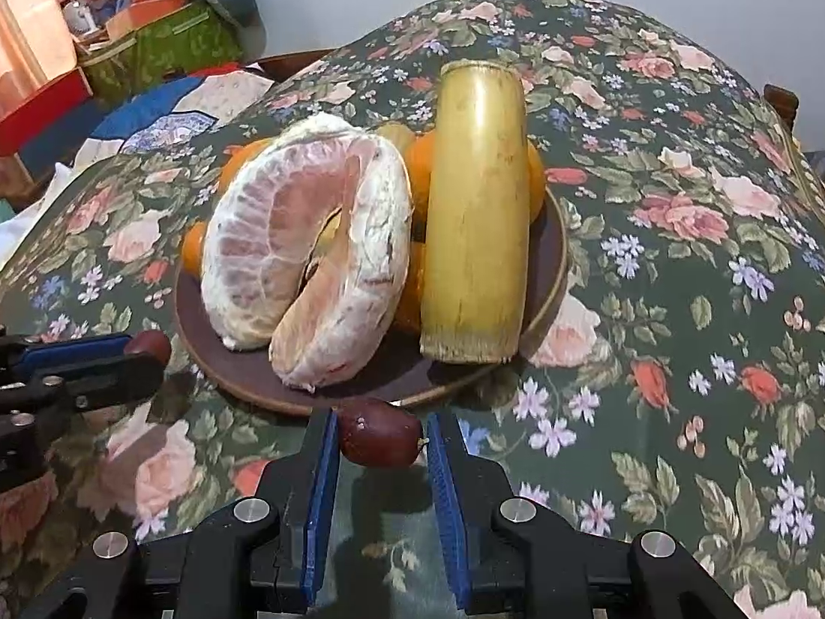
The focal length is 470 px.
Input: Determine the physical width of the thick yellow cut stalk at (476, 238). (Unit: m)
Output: About 0.033 m
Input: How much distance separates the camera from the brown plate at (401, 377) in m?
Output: About 0.173 m
